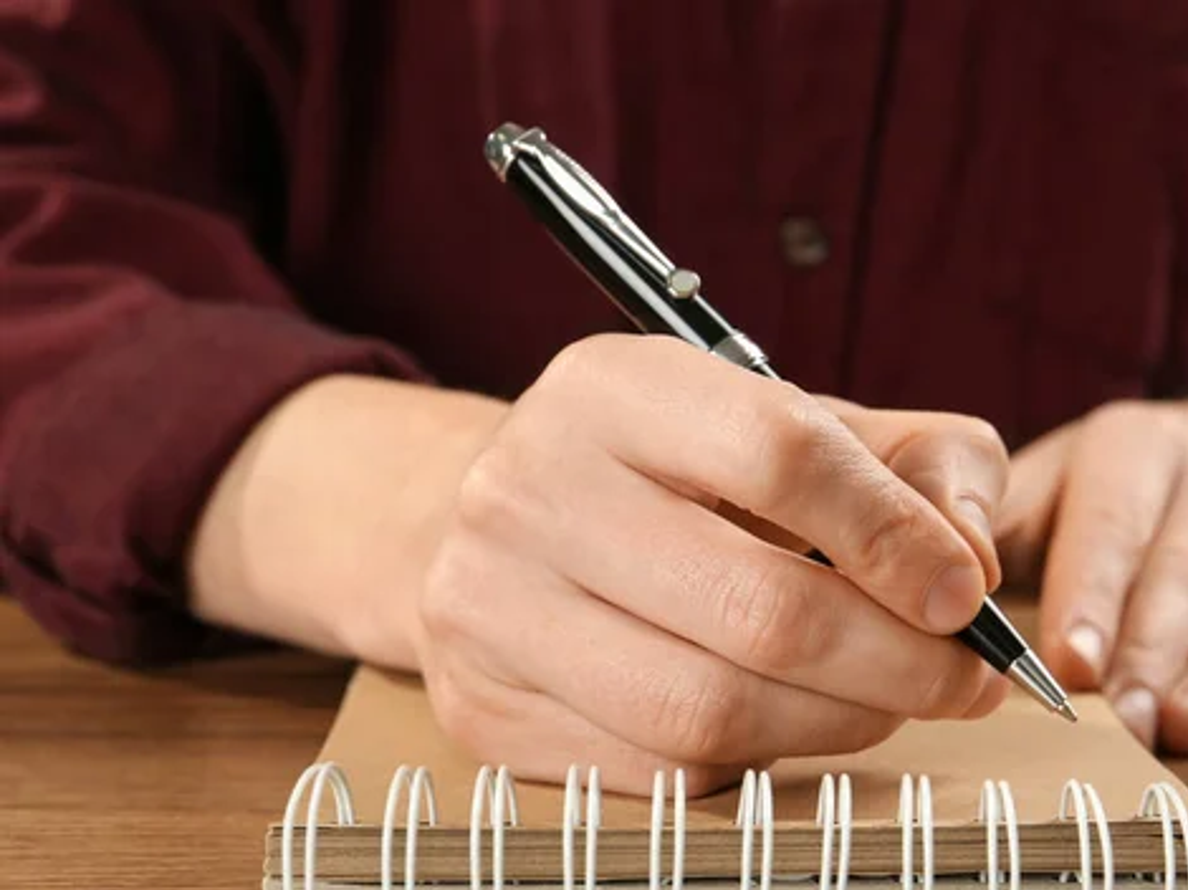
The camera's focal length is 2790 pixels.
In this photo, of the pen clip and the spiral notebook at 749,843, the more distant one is the pen clip.
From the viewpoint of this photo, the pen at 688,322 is 48.1 cm away.
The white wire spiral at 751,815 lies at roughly 42.4 cm from the camera.
